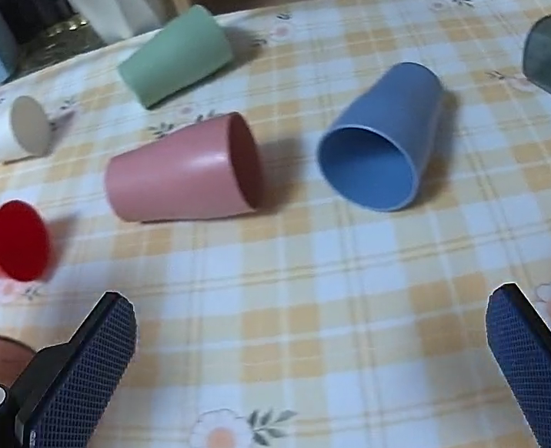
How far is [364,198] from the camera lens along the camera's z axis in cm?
33.1

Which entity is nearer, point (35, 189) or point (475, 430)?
point (475, 430)

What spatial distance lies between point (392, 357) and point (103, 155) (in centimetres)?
32.4

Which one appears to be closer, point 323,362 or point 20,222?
point 323,362

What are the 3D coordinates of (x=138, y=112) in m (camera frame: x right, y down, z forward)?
(-0.144, -0.114, 0.472)

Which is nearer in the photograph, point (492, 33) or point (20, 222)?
point (20, 222)

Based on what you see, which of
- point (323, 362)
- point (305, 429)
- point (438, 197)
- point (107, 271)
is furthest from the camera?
point (107, 271)

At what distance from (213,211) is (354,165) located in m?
0.105

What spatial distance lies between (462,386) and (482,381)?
0.47 inches

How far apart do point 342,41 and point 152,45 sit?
19.8 cm

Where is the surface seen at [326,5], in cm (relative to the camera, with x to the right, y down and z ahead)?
(5.9, -25.9, 52.3)

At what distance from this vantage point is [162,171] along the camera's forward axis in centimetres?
31.8

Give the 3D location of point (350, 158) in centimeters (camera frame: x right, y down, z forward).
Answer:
(5.4, -4.6, 33.6)

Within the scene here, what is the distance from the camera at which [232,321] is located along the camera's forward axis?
30.1 centimetres

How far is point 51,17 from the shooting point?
2.480 ft

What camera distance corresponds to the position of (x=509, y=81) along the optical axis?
38.1cm

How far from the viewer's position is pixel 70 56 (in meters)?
0.667

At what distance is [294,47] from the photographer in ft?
1.587

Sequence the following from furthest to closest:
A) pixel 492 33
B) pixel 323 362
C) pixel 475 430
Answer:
pixel 492 33, pixel 323 362, pixel 475 430

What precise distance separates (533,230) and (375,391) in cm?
15.1

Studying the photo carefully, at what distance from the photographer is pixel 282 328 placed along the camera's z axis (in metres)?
0.291

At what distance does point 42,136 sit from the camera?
46.7cm

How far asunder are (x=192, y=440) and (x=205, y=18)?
371mm
